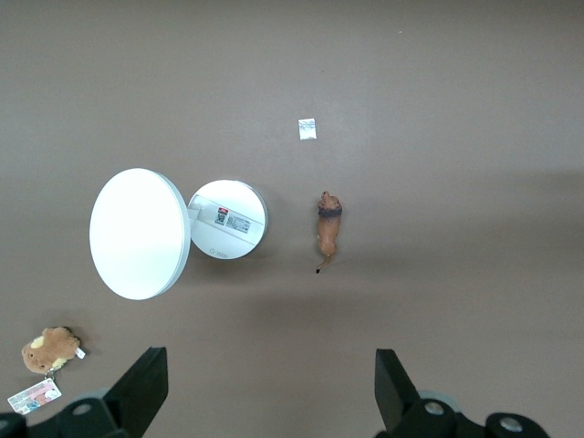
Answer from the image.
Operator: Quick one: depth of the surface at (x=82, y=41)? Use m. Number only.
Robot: 0.525
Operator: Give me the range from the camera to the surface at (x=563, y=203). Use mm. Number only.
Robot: 527
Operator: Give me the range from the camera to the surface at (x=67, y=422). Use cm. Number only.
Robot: 9.8
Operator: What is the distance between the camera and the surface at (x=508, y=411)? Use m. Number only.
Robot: 0.566
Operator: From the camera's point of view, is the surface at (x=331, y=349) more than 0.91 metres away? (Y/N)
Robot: N
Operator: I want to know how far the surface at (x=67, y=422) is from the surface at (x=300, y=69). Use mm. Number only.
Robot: 511
